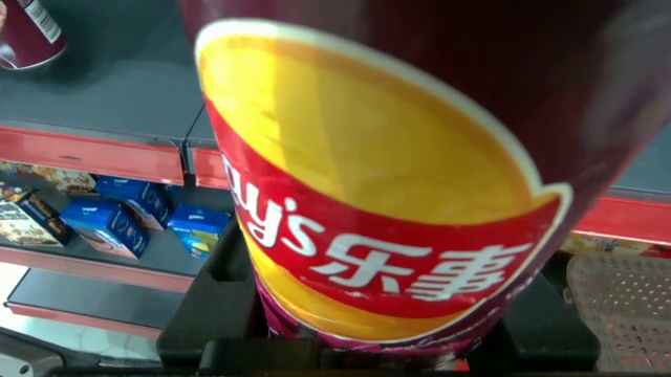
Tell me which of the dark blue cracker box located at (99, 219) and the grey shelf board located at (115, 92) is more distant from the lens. the dark blue cracker box
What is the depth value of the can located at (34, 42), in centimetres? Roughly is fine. 35 cm
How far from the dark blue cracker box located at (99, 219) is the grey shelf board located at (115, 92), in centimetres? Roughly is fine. 32 cm
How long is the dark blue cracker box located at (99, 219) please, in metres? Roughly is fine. 0.16 m
